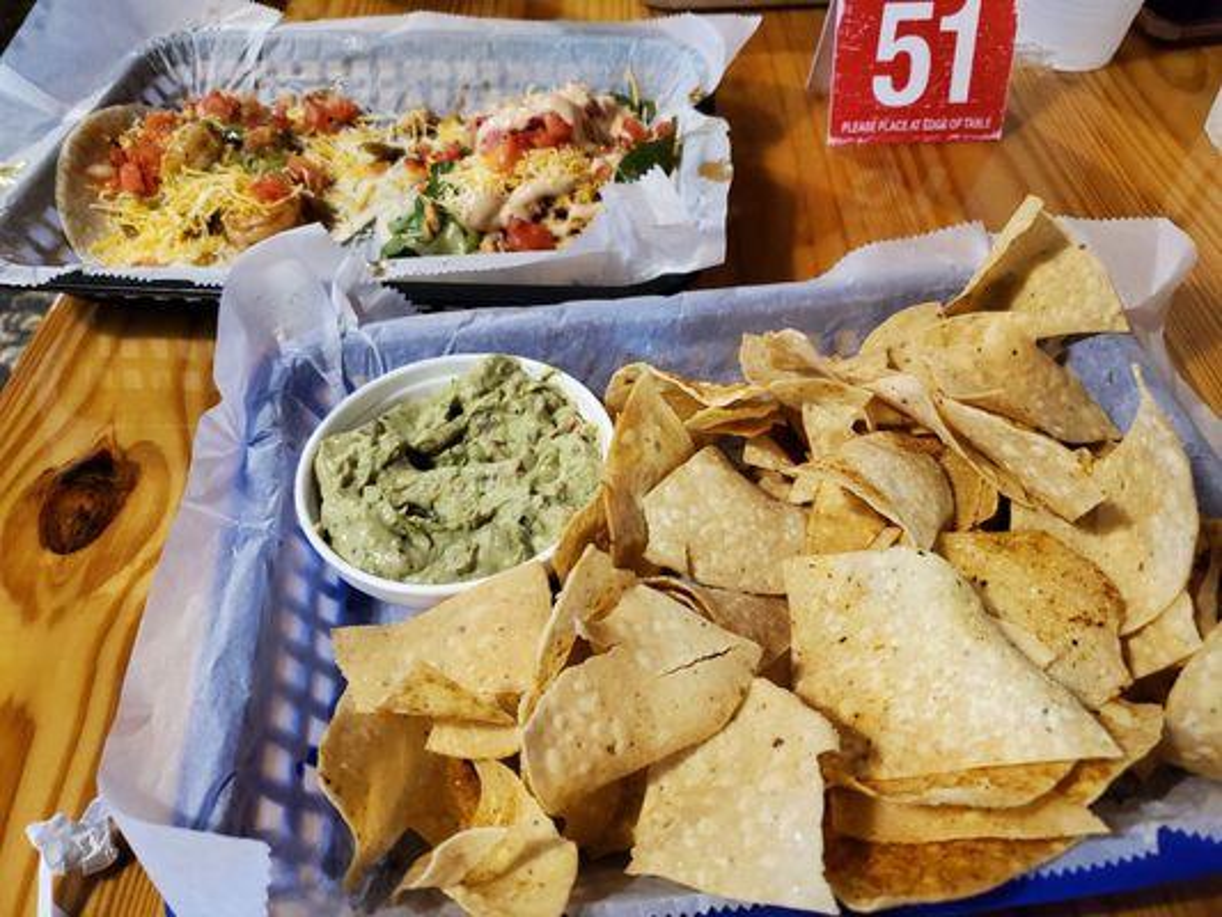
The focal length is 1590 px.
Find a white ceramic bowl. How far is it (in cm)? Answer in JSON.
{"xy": [377, 406], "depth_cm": 48.5}
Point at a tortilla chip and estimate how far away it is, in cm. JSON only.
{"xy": [925, 668], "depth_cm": 39.1}
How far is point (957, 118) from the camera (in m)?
0.603
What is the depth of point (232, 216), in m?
0.589
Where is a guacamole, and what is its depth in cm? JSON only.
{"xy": [459, 477], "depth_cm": 45.9}
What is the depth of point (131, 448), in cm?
50.4
